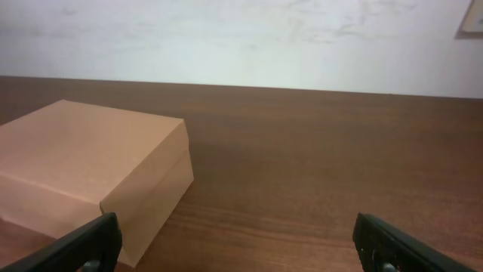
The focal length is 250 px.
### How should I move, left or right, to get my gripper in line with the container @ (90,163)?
My answer: left.

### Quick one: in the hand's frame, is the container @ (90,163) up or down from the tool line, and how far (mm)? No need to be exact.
The gripper should go 46mm down.

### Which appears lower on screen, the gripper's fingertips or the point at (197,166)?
The gripper's fingertips are lower in the image.

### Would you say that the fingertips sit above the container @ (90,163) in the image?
No.

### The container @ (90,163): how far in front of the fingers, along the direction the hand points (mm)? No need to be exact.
Still 121mm.

